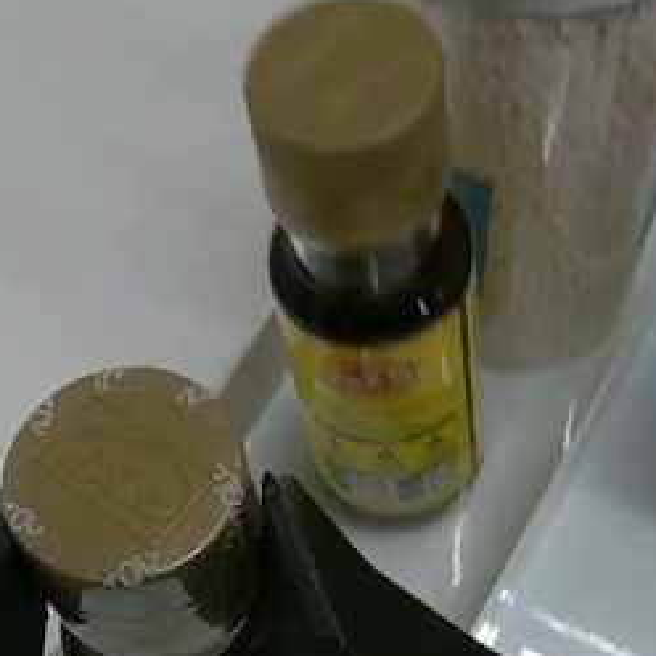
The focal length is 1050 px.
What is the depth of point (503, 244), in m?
0.22
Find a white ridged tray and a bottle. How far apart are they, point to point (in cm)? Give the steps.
White ridged tray: pixel (591, 556), depth ≈ 25.3 cm
Bottle: pixel (374, 249), depth ≈ 16.3 cm
Gap in the image plane ≈ 9.4 cm
Depth gap = 25.3 - 16.3 = 9.0 cm
Distance = √(gap in the image plane² + depth gap²) = √(9.4² + 9.0²) = 13.0 cm
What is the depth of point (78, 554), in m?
0.12
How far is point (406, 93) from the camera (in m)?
0.14
